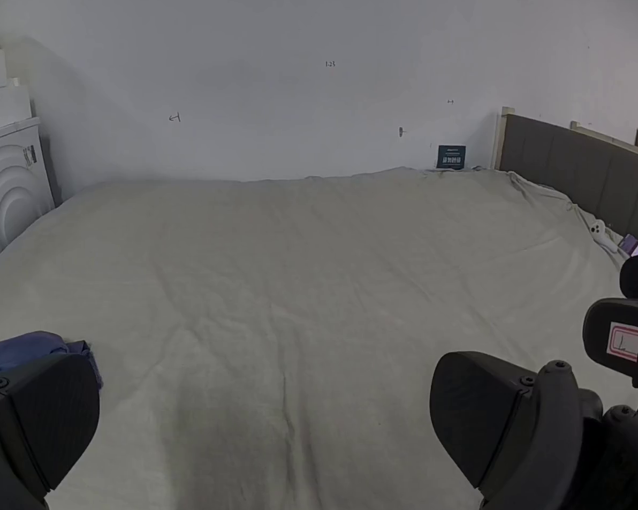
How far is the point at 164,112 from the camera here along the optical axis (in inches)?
39.52

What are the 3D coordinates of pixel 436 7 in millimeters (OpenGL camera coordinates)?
(600, 1073, -1013)

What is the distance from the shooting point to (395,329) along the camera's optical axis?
508mm

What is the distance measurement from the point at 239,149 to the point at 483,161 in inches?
50.02

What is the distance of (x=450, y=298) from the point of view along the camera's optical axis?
1.900ft

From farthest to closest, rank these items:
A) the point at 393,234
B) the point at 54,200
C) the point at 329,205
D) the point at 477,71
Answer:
the point at 477,71, the point at 54,200, the point at 329,205, the point at 393,234

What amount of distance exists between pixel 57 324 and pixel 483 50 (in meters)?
1.897

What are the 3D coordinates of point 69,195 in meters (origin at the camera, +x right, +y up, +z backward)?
(-1.143, 0.240, -1.058)

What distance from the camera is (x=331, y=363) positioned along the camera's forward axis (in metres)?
0.444

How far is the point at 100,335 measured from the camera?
16.21 inches

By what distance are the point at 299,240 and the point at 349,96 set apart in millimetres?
765

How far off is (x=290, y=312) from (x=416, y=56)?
1233mm

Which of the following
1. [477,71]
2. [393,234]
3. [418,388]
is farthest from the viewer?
[477,71]

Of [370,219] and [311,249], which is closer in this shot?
[311,249]

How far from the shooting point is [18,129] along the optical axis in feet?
2.136

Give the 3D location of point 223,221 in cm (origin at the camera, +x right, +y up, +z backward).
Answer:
(-26.3, 8.9, -80.7)

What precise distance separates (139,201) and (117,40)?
0.691 metres

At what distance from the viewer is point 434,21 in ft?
3.431

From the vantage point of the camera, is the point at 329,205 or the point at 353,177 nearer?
the point at 329,205

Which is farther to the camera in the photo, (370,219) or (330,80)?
(330,80)

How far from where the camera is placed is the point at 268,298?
0.552 metres

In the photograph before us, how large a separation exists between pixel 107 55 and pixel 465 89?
1.638 meters

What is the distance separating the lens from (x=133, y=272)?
56.7 cm
